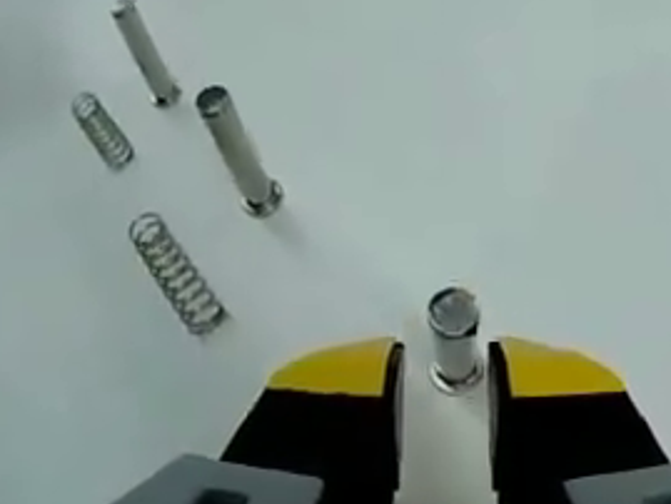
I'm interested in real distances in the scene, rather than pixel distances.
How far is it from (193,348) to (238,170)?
67 mm

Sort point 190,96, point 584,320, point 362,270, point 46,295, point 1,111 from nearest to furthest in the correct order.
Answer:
point 584,320, point 362,270, point 46,295, point 190,96, point 1,111

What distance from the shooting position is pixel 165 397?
17.8 cm

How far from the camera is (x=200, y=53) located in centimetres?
26.8

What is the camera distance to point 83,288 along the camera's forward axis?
207mm

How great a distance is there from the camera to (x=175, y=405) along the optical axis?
0.18 m

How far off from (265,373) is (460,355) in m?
0.07

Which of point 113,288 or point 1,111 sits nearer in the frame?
point 113,288

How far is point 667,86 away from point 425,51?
118mm

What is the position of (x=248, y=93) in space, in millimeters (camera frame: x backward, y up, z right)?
(-243, 74, -43)

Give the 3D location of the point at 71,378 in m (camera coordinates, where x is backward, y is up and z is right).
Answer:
(-0.188, -0.055, -0.104)

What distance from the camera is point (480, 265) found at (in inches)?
7.04

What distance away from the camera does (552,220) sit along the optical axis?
181 mm

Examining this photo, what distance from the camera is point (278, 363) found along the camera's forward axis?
177mm

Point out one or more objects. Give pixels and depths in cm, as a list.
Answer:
- end pin [455, 325]: 12.4 cm

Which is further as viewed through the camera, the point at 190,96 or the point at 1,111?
the point at 1,111

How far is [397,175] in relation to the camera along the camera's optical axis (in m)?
0.20

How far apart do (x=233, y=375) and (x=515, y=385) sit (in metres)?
0.11
